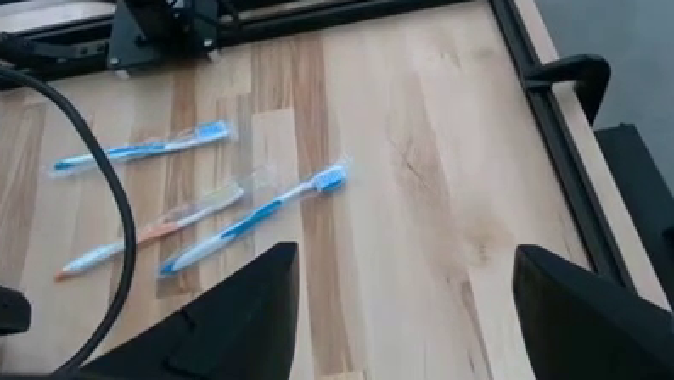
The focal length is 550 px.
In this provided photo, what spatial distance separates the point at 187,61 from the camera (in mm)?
620

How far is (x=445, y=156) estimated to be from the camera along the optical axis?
504 mm

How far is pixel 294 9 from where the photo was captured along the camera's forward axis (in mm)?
617

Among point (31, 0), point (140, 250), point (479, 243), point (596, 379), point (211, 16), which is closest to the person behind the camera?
point (596, 379)

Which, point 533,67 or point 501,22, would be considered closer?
point 533,67

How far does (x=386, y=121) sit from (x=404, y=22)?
136mm

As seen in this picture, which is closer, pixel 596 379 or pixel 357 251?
pixel 596 379

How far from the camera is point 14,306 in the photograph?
0.990 ft

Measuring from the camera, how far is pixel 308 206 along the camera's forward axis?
501 millimetres

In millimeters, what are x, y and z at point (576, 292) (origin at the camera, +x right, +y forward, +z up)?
(35, 80, -15)

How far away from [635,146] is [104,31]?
801mm

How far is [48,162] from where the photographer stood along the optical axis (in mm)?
576

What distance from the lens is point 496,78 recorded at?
541 mm

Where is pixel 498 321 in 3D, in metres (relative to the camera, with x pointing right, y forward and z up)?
(0.124, 0.422, -0.101)

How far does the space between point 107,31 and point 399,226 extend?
431mm

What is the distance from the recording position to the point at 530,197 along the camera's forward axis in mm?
469

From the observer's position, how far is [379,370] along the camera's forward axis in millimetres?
417

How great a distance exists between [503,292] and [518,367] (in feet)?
0.19

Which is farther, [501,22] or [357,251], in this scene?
[501,22]

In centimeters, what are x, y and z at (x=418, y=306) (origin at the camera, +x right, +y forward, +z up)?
(6.5, 43.8, -9.2)

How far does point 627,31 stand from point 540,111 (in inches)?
55.71

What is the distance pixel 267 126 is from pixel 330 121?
6.4 cm

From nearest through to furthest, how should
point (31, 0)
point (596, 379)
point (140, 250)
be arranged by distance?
1. point (596, 379)
2. point (140, 250)
3. point (31, 0)
